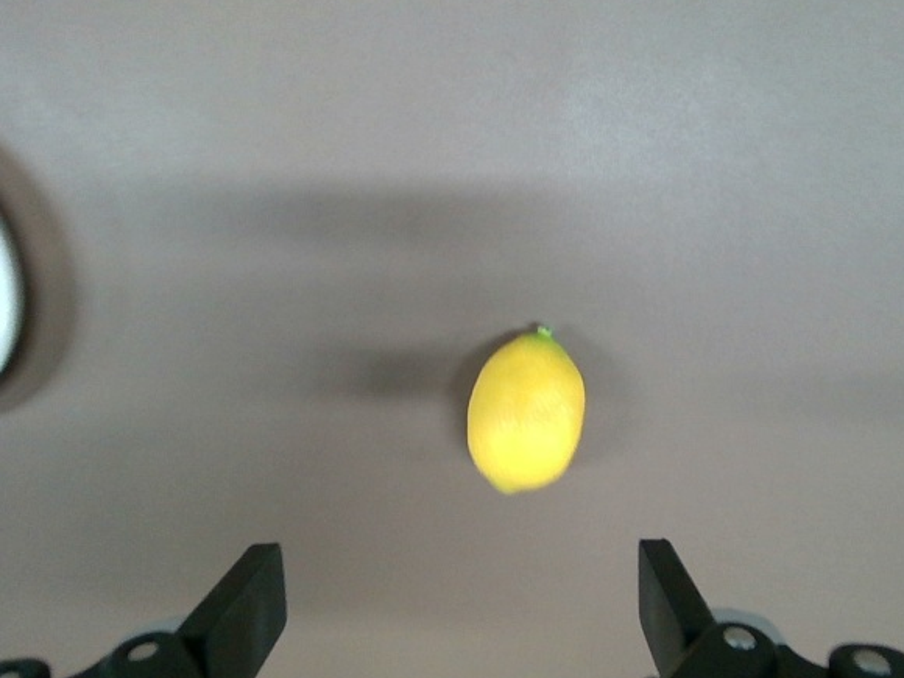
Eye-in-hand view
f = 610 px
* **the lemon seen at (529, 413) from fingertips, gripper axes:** right: 0.9 inches; up: 0.3 inches; forward: 4.6 inches
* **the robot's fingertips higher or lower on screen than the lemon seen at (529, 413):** lower
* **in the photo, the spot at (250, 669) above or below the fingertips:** below
